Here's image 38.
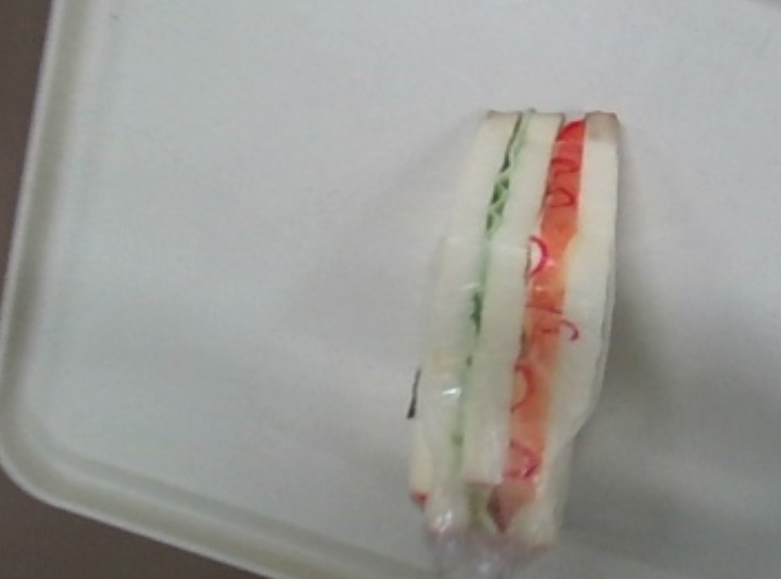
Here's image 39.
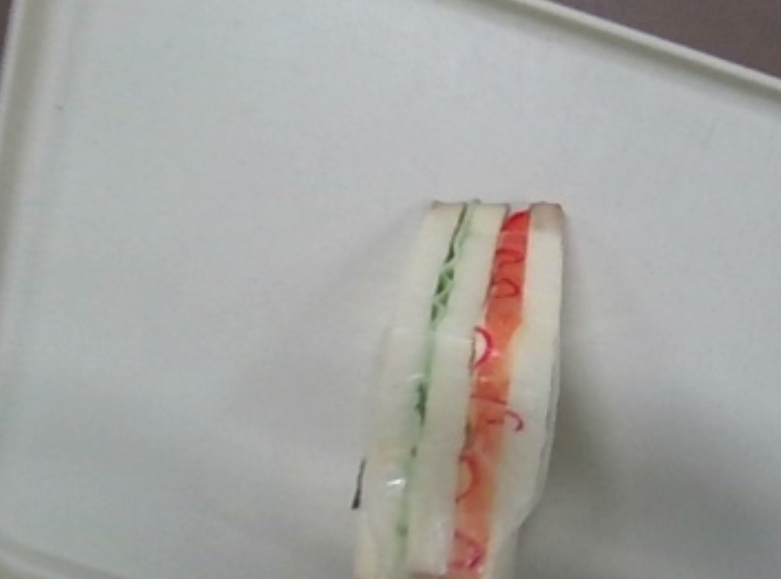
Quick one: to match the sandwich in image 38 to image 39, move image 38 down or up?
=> Down.
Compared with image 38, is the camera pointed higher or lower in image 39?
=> Higher.
